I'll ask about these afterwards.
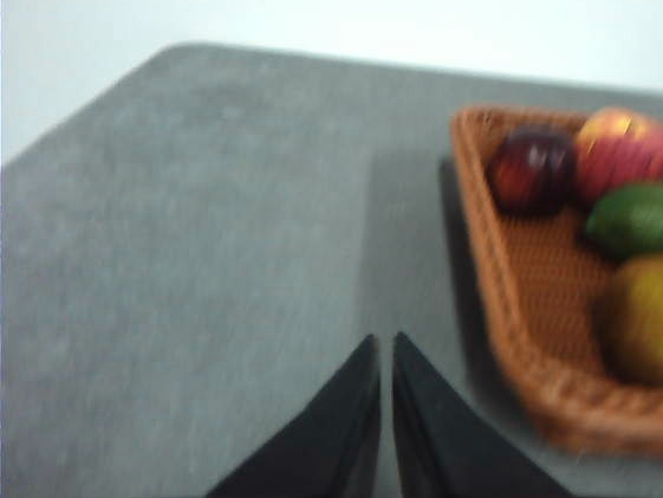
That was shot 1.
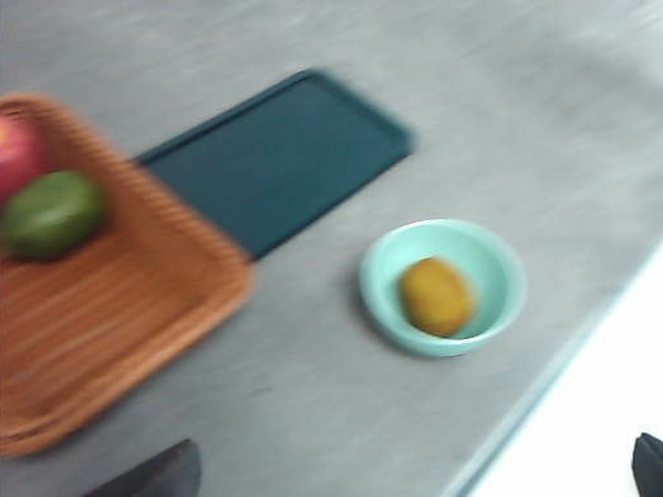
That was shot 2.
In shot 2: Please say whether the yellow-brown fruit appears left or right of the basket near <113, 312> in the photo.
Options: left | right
right
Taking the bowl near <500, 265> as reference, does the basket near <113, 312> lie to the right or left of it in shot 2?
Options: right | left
left
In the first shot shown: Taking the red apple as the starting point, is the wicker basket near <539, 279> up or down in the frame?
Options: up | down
down
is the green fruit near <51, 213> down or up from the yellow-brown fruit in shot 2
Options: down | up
up
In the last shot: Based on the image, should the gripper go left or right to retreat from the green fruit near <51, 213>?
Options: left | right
right
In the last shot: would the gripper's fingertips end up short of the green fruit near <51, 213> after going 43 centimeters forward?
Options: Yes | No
No
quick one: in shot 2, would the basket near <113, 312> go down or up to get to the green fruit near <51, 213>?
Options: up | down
up
